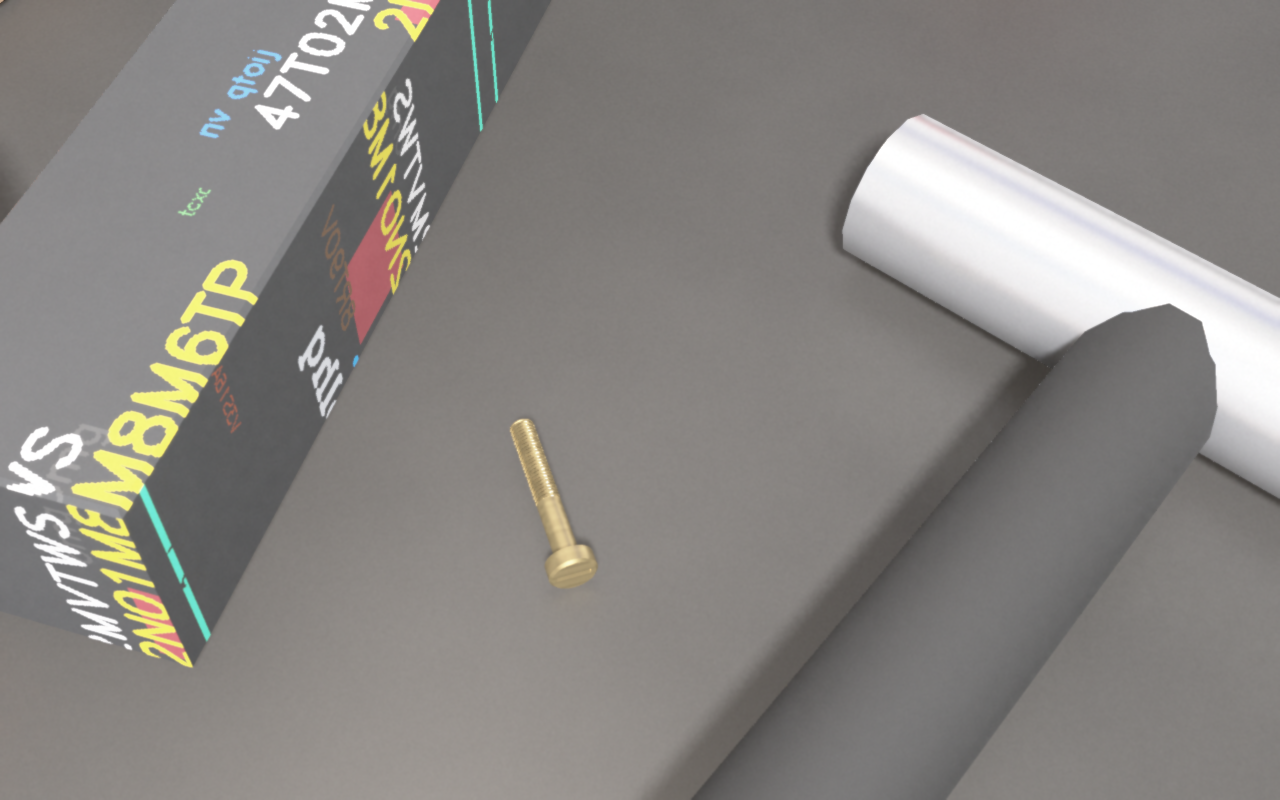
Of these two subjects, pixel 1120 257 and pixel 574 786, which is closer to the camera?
pixel 574 786

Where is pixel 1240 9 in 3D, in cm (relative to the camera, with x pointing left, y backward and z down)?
(-12.5, -30.9, -8.1)

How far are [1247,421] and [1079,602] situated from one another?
0.138ft

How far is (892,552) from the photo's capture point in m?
0.227

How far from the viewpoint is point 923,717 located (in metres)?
0.184

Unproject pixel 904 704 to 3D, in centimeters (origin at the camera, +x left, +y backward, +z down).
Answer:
(-3.3, -18.4, 3.8)

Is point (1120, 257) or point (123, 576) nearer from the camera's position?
point (123, 576)

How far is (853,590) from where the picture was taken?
0.731 feet

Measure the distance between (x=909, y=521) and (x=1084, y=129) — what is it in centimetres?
10.0

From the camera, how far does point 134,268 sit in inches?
8.11

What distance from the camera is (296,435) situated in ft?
0.752

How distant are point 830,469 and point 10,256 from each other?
126 millimetres

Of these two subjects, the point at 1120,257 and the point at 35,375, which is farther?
the point at 1120,257

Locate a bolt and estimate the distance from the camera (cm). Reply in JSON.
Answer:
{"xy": [552, 513], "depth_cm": 22.3}

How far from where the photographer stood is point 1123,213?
0.893 ft

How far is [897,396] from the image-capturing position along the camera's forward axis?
0.245 meters

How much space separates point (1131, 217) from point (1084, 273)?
4.9cm

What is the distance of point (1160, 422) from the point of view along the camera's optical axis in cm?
21.3
